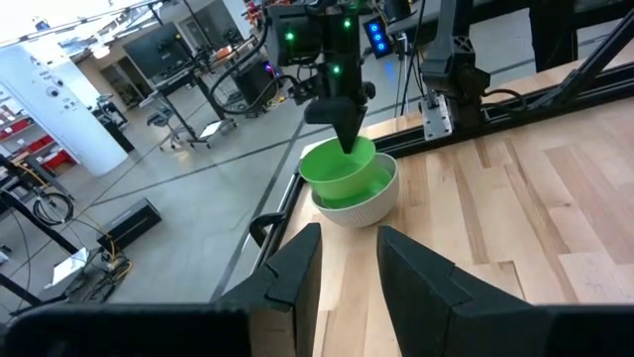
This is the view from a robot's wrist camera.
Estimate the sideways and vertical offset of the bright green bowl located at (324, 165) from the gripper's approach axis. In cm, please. The alignment correction needed for the bright green bowl located at (324, 165) in the gripper's frame is 0.4 cm left and 10.3 cm down.
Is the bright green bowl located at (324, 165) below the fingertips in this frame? No.
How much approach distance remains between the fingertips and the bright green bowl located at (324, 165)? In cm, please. 42.1 cm along the approach axis.
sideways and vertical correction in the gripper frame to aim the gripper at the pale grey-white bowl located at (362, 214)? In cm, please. The gripper should go 5.2 cm right and 15.4 cm down.
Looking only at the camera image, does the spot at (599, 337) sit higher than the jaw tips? No.
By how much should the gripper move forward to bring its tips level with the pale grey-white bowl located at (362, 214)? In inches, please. Approximately 13.3 in.
